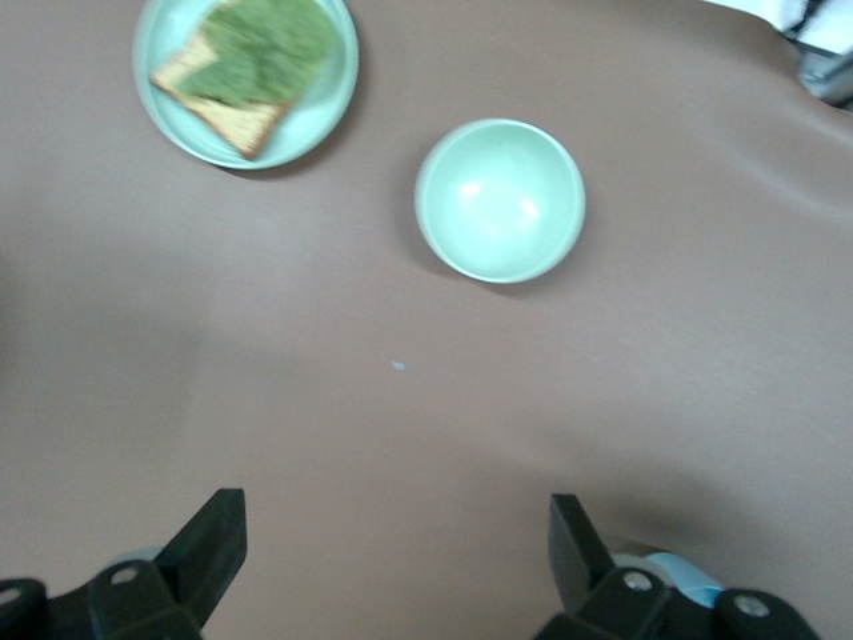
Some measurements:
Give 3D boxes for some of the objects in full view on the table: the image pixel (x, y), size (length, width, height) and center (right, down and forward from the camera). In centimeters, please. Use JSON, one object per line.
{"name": "light green bowl", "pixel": [497, 200], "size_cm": [13.8, 13.1, 5.1], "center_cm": [6.3, -10.1, 45.6]}

